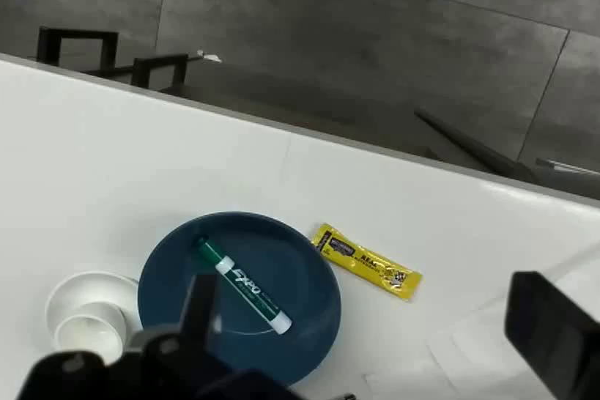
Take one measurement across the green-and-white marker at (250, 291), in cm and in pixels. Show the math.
Physical size: about 12.2 cm
Opposite edges: (200, 241), (288, 330)
Size in pixels = sqrt((288 - 200)^2 + (330 - 241)^2) = 125 px
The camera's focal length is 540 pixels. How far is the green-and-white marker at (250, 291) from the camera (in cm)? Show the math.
Distance = focal length * physical size / size in pixels = 540 * 12.2 / 125 = 52.7 cm
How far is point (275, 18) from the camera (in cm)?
130.7
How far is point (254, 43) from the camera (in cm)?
133.0
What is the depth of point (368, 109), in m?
1.36
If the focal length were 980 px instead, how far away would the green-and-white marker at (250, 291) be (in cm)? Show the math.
Distance = focal length * physical size / size in pixels = 980 * 12.2 / 125 = 95.6 cm
